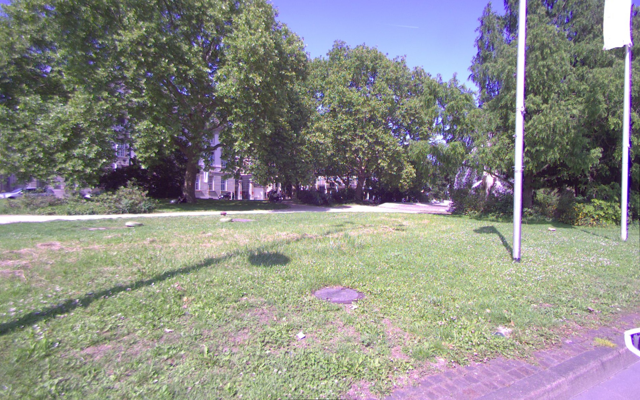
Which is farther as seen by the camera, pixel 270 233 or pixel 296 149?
pixel 296 149

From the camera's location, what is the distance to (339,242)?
680cm

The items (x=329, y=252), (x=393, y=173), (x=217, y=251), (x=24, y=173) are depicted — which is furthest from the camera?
(x=393, y=173)

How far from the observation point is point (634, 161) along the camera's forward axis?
1640 centimetres

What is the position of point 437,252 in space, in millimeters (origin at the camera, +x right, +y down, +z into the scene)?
(2419, 1013, 6898)

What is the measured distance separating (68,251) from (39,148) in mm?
17862

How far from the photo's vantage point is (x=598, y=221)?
637 inches

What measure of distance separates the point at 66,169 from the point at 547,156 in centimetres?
2574

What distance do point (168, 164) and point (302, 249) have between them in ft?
106

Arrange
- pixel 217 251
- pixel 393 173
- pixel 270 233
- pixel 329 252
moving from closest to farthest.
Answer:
pixel 217 251
pixel 329 252
pixel 270 233
pixel 393 173

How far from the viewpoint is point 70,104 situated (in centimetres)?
2027

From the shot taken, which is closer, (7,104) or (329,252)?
(329,252)

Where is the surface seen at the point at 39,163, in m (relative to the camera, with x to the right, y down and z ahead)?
(-15.66, -2.06, 18.15)

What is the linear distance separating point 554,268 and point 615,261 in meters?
2.13

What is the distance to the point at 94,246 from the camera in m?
5.23

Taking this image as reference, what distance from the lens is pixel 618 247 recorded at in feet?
28.6

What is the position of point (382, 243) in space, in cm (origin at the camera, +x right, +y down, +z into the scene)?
(135, 90, 741)

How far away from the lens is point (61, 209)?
16.6 meters

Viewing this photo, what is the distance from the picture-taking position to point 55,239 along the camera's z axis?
19.0 feet

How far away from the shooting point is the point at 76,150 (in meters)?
18.5

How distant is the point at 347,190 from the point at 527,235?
36.5 m

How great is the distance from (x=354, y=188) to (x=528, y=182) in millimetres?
28991

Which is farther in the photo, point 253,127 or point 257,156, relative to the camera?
point 257,156
